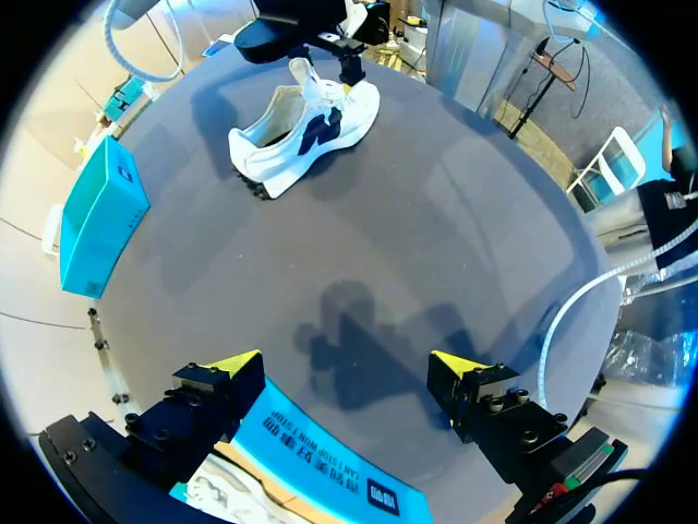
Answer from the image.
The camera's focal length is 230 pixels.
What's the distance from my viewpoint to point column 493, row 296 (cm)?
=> 28.9 cm
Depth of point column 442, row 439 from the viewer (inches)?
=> 9.8 in
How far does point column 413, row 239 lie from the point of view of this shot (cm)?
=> 31.4 cm
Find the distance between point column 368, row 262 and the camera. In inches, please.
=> 12.2 in
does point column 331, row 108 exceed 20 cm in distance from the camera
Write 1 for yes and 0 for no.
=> 1
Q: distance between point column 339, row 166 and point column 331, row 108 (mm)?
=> 97 mm
